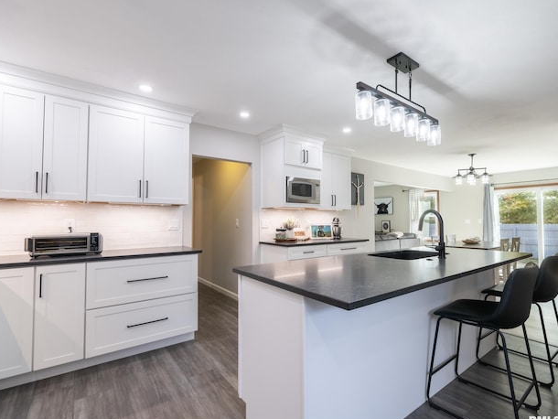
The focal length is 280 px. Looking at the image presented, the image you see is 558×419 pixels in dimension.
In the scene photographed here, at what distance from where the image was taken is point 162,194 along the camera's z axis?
291cm

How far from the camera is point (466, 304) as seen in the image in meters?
1.94

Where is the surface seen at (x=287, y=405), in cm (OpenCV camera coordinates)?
(4, 92, 131)

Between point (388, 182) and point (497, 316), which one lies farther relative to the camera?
point (388, 182)

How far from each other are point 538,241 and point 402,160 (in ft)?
13.5

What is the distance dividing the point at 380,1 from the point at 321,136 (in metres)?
2.54

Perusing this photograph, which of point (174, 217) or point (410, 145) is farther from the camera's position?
point (410, 145)

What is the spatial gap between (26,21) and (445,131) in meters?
4.42

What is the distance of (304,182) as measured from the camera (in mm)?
3943

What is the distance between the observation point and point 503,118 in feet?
11.1

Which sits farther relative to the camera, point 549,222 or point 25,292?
point 549,222

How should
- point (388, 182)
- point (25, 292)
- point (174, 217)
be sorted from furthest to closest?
point (388, 182) → point (174, 217) → point (25, 292)

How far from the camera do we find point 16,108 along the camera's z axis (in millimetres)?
2255

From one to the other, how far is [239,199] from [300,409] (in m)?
3.31

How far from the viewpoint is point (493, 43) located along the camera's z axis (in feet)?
6.29

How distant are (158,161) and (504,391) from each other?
3.50 m

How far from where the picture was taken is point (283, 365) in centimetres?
134

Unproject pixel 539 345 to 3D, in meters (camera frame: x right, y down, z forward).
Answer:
(2.56, 1.34, 2.73)

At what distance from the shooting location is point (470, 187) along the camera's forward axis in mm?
7789

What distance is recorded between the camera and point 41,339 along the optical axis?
2.11 metres

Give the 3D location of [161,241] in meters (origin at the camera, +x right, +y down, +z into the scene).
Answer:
(-1.32, 0.37, 3.16)

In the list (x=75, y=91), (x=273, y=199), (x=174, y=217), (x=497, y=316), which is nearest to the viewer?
(x=497, y=316)

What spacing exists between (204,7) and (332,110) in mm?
1821
